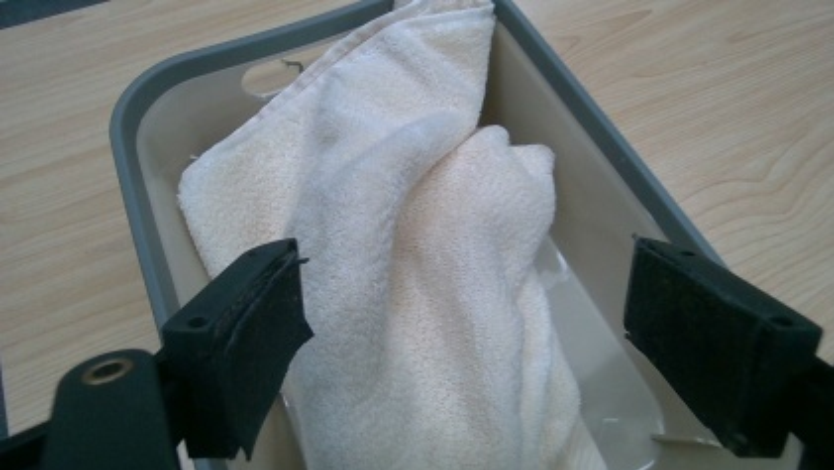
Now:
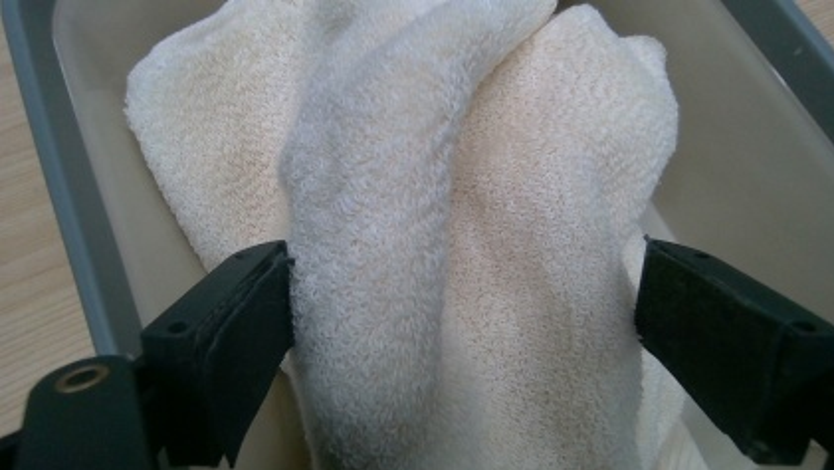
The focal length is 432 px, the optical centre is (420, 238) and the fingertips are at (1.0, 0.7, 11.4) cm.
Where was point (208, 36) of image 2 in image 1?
[238, 145]
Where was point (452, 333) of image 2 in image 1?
[398, 344]
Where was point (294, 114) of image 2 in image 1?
[294, 198]
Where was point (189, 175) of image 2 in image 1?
[220, 240]
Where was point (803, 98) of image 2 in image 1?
[633, 190]
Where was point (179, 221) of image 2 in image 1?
[209, 272]
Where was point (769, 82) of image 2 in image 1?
[614, 178]
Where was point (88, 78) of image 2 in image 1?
[154, 172]
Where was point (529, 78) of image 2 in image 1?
[454, 175]
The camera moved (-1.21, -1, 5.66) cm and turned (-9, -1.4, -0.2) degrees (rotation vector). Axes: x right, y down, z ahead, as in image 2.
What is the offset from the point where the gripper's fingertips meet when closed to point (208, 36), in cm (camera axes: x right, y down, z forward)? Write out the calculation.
Same point in image 1: (238, 145)
Lens distortion: small
With the camera's turn undone = (238, 145) rotated by (9, 1.4, 0.2) degrees = (242, 72)
Disparity in y = 72 - 36 = 36 px
Pixels from centre = 72 - 238 = -166 px
Depth = (focal length * move down - pixels from centre * move ahead) / disparity = (432 * (-1) - (-166) * 5.66) / 36 = (-432 - (-939.56)) / 36 = 507.56 / 36 = 14.1 cm
Right of the camera = (x - centre x) * depth / focal length = (208 - 420) * 14.1 / 432 = -6.9 cm
Down from the camera = (y - centre y) * depth / focal length = (36 - 238) * 14.1 / 432 = -6.6 cm
Offset = (right, down, depth) - fingertips = (-6.9, -6.6, 14.1) - (1.0, 0.7, 11.4) = (-7.9, -7.3, 2.7) cm
Between the fingers? no
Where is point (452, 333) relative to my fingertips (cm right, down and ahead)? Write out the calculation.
Same point in image 1: (398, 344)
Lens distortion: small
With the camera's turn undone = (398, 344) rotated by (9, 1.4, 0.2) degrees = (409, 274)
Disparity in y = 274 - 333 = -59 px
Pixels from centre = 274 - 238 = 36 px
Depth = (focal length * move down - pixels from centre * move ahead) / disparity = (432 * (-1) - 36 * 5.66) / (-59) = (-432 - 203.76) / (-59) = -635.76 / (-59) = 10.8 cm
Right of the camera = (x - centre x) * depth / focal length = (452 - 420) * 10.8 / 432 = 0.8 cm
Down from the camera = (y - centre y) * depth / focal length = (333 - 238) * 10.8 / 432 = 2.4 cm
Offset = (right, down, depth) - fingertips = (0.8, 2.4, 10.8) - (1.0, 0.7, 11.4) = (-0.2, 1.7, -0.6) cm
Between the fingers? maybe
